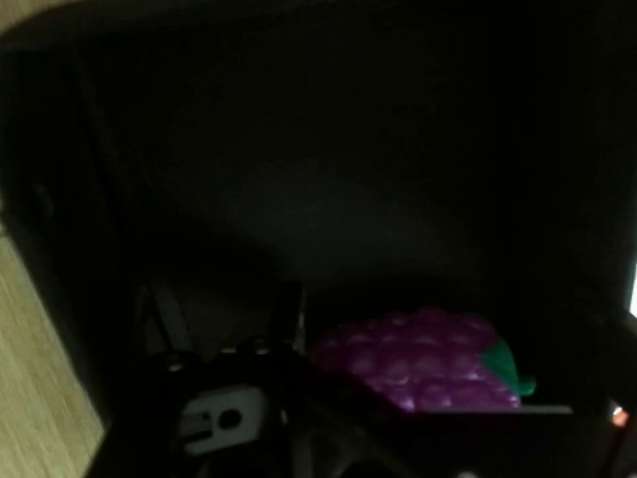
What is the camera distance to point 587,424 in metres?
0.089

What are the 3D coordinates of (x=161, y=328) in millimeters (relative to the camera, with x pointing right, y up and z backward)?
(-53, -31, -171)

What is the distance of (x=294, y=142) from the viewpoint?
15.8cm

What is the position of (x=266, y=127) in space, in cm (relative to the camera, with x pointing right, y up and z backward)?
(-1.6, 3.5, -15.4)

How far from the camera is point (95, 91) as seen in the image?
139mm

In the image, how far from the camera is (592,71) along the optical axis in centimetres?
14.1

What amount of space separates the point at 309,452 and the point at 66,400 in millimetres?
114

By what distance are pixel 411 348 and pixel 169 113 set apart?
11.0cm

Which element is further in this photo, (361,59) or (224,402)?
(361,59)

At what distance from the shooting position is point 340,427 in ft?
0.273

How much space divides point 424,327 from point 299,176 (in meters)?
0.072

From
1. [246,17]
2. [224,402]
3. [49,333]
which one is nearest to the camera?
[224,402]

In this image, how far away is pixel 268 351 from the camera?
0.376ft

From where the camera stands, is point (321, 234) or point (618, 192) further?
point (321, 234)

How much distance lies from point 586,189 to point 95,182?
0.151m

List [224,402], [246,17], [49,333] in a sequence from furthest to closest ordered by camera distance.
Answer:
[49,333], [246,17], [224,402]

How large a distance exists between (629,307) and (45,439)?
7.86 inches

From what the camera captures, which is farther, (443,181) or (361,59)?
(443,181)

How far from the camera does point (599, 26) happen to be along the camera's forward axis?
13.4 centimetres

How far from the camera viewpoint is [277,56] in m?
0.147

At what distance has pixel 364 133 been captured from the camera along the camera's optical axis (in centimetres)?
16.3

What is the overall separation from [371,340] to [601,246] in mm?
83

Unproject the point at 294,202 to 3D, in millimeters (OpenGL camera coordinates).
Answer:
(-8, 12, -166)
